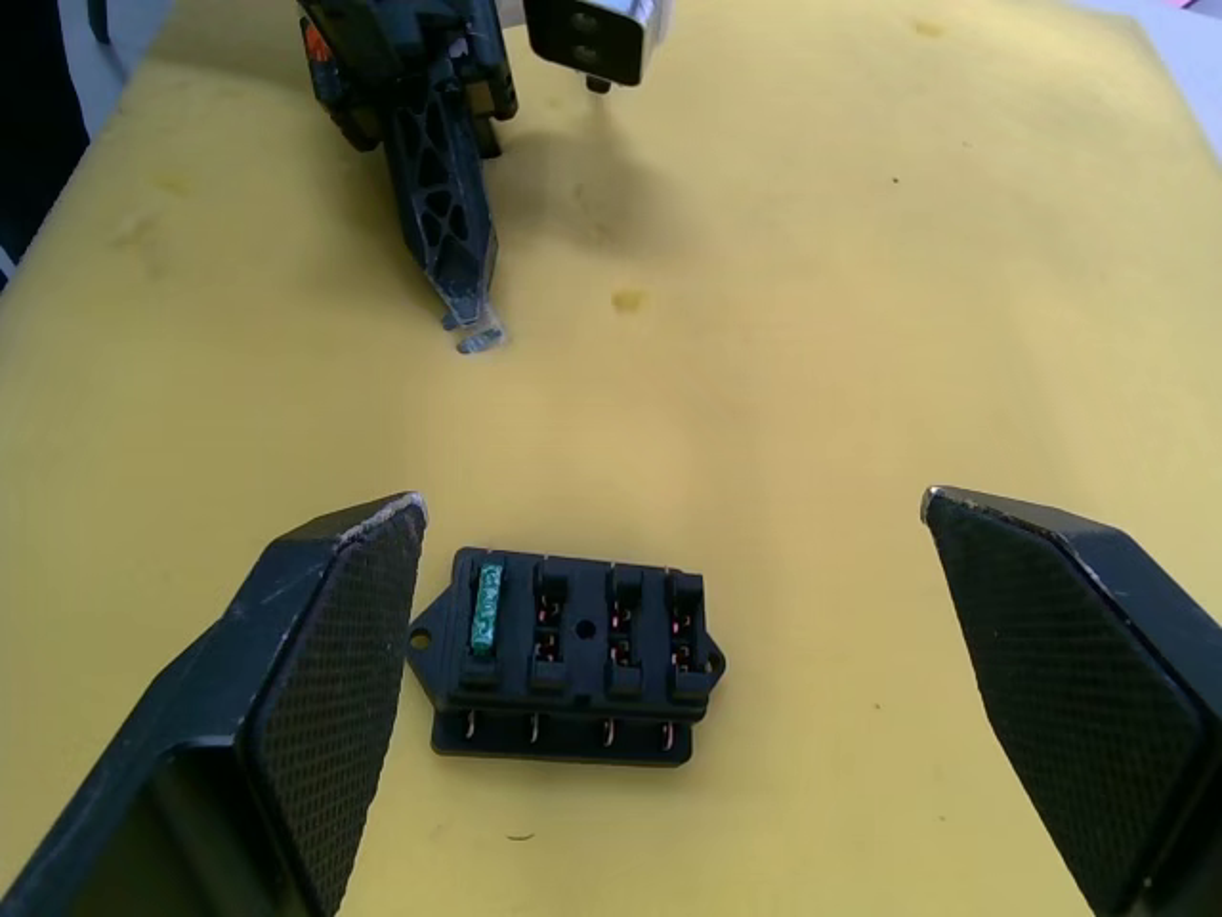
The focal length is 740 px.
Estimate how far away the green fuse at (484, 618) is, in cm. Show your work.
Real size: about 2.0 cm
Endpoints: (480, 656), (491, 565)
Size in pixels = sqrt((491 - 480)^2 + (656 - 565)^2) = 92 px
Distance from the camera = focal length * real size / size in pixels = 740 * 2.0 / 92 = 16.1 cm
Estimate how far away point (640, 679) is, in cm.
16.9
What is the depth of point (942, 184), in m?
0.33
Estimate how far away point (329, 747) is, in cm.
7.0
